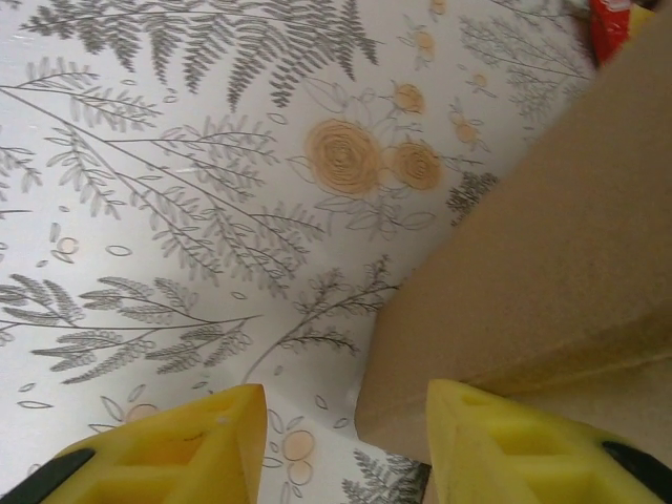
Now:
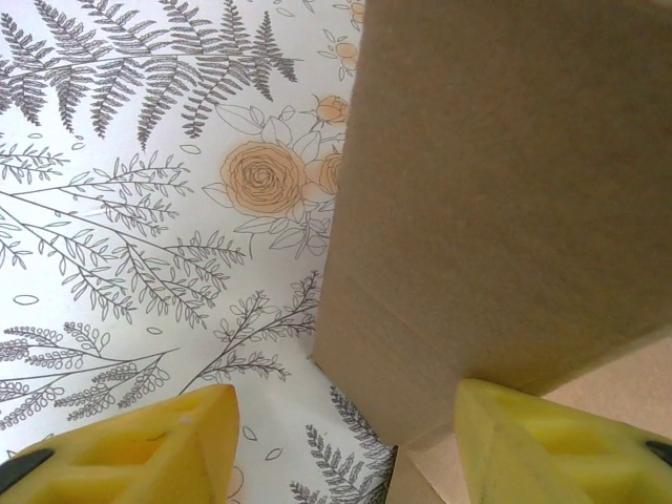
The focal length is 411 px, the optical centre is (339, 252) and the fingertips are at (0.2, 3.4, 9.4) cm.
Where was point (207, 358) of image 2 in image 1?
[286, 327]
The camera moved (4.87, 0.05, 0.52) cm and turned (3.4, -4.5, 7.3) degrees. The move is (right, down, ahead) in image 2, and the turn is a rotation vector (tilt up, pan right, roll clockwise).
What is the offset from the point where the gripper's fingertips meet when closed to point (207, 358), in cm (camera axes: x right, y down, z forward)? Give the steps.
Match in image 1: (286, 327)
Lens distortion: small
Without the rotation = (286, 327) rotated by (-3.4, 4.5, -7.3) degrees = (330, 356)
Disparity in x = 330 − 207 = 123 px
Pixels from centre = 330 − 339 = -9 px
Depth = (focal length × move right − pixels from centre × move ahead) / disparity = (411 × 4.87 − (-9) × 0.52) / 123 = (2001.57 − (-4.68)) / 123 = 2006.25 / 123 = 16.3 cm
Right of the camera = (x − centre x) × depth / focal length = (207 − 339) × 16.3 / 411 = -5.2 cm
Down from the camera = (y − centre y) × depth / focal length = (358 − 252) × 16.3 / 411 = 4.2 cm
From the fingertips = (right, down, depth) − fingertips = (-5.2, 4.2, 16.3) − (0.2, 3.4, 9.4) = (-5.4, 0.8, 6.9) cm
Between the fingers? no
